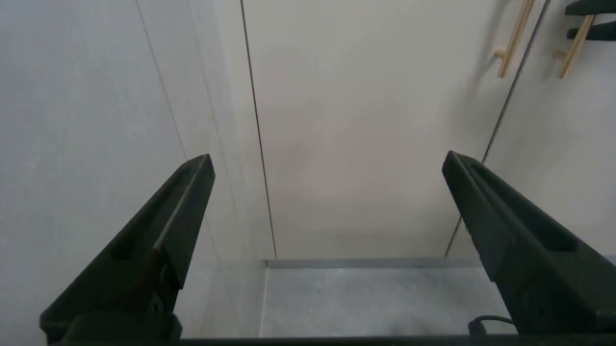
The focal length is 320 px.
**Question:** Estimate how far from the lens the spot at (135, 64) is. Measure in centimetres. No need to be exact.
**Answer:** It's roughly 20 centimetres from the lens.

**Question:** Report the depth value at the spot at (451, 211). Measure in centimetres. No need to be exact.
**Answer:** 62 centimetres.

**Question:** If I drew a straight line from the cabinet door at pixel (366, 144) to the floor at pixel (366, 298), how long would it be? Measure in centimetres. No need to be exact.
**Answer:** That's roughly 41 centimetres.

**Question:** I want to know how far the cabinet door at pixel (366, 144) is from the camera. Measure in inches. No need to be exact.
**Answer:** Estimated at 20 inches.

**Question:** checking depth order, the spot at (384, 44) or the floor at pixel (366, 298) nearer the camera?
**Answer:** That would be the spot at (384, 44).

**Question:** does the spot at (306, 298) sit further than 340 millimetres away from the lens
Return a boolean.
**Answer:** True

